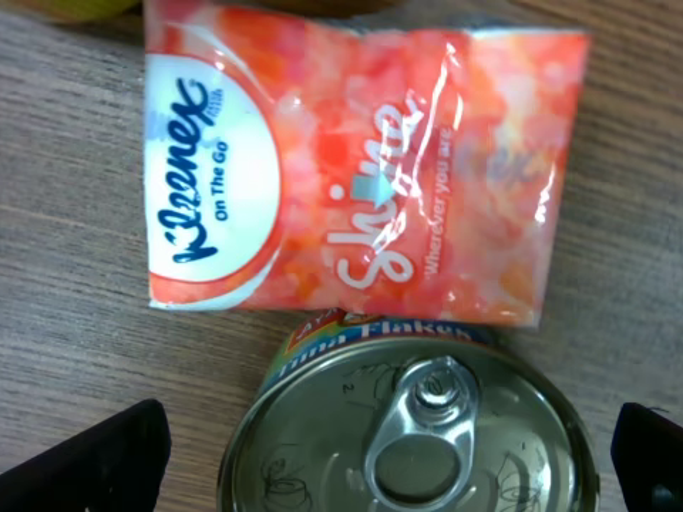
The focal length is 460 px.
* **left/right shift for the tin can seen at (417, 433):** right 0.5 cm
